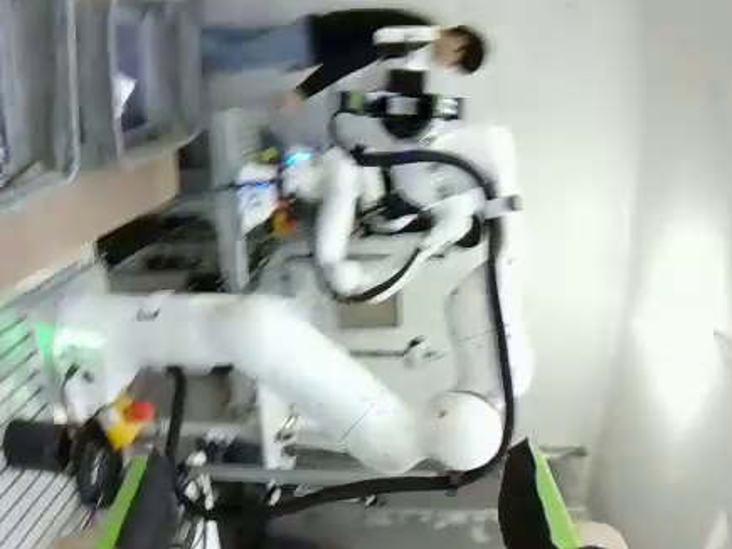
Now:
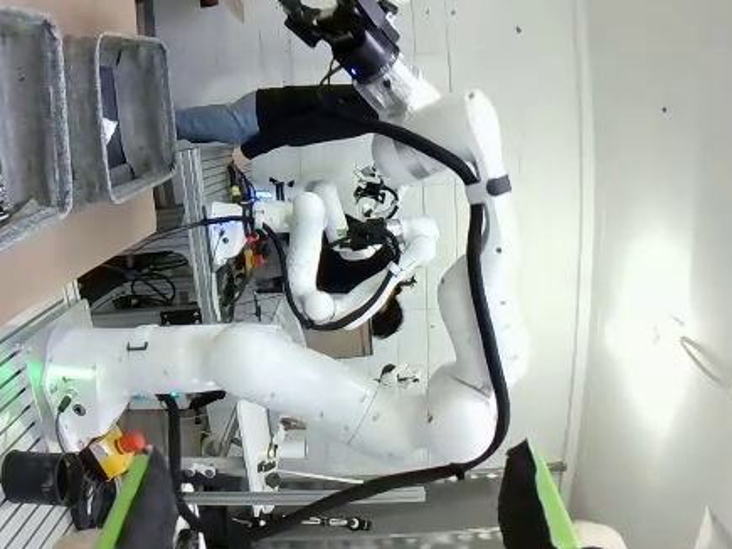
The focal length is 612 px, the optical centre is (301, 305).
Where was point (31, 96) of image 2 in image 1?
[39, 57]
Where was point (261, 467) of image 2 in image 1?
[279, 437]
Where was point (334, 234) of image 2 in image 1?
[367, 202]
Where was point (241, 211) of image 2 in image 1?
[274, 174]
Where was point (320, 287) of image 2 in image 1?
[348, 256]
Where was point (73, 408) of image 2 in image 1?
[81, 375]
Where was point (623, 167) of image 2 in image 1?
[663, 153]
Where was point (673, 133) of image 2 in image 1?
[715, 123]
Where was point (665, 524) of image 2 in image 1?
[681, 520]
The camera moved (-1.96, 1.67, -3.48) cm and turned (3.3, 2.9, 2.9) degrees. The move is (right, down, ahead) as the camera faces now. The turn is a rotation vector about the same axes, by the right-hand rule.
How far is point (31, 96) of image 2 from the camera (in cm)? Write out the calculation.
Same point in image 1: (39, 57)
Lens distortion: too large to triangulate
Estimated depth ≈ 60.2 cm
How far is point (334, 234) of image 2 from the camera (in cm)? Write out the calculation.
Same point in image 1: (367, 202)
Lens distortion: small
Without the rotation = (367, 202) rotated by (-3.3, -2.9, -2.9) degrees = (331, 236)
Parallax in x = 331 − 334 = -3 px, too small to triangulate
Estimated depth ≈ 209.6 cm
